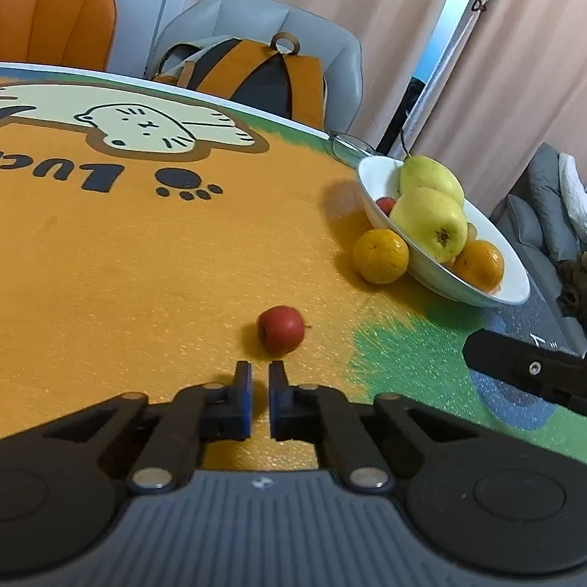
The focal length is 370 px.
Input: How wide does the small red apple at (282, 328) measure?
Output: About 0.9 inches.
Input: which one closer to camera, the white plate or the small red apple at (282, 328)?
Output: The small red apple.
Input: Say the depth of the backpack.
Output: 25.4 inches.
